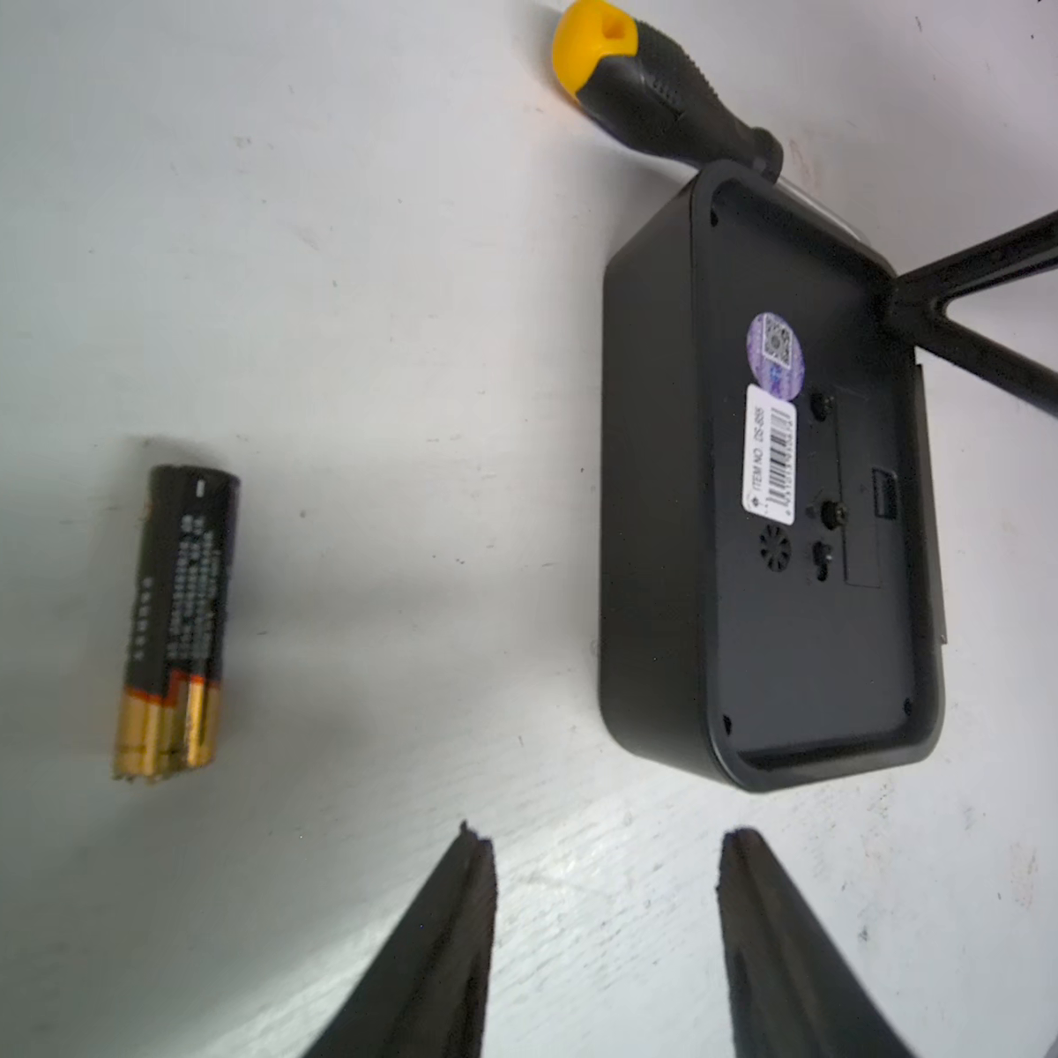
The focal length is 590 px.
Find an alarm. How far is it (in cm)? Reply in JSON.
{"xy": [766, 511], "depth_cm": 15.0}
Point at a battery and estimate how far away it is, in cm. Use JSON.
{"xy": [174, 623], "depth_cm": 9.9}
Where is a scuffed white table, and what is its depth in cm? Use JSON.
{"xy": [326, 273], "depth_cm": 13.2}
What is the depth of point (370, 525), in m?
0.131
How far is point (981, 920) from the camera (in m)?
0.251
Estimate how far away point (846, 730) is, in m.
0.155
